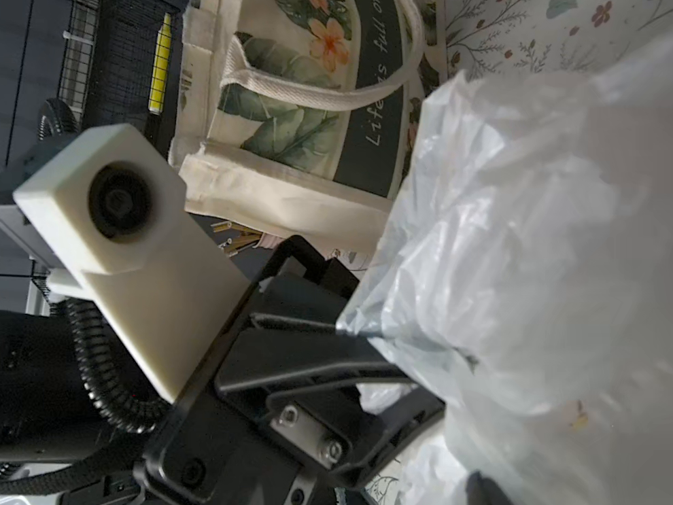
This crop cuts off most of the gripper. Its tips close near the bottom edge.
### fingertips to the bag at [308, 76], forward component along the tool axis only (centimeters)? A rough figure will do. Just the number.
32

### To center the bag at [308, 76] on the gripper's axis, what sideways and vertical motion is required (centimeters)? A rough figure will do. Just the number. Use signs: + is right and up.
(-4, 3)

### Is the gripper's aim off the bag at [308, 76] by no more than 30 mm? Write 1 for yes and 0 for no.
0

